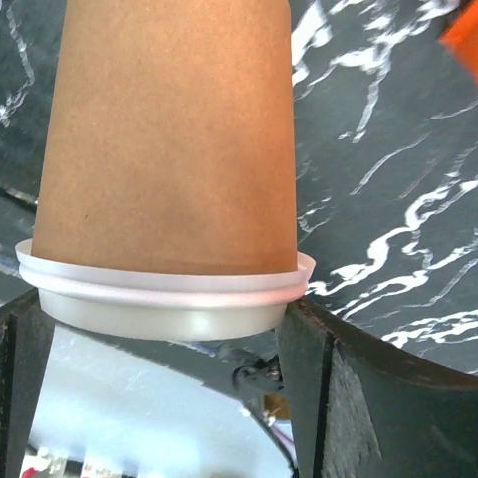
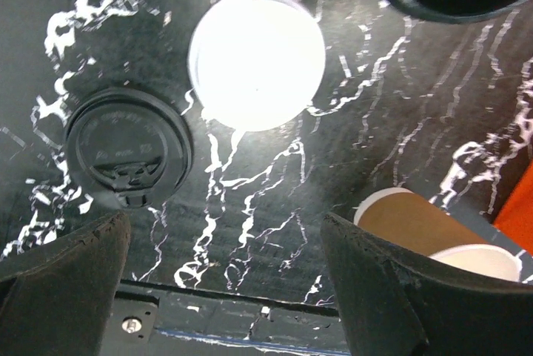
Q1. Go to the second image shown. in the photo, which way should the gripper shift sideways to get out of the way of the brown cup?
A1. left

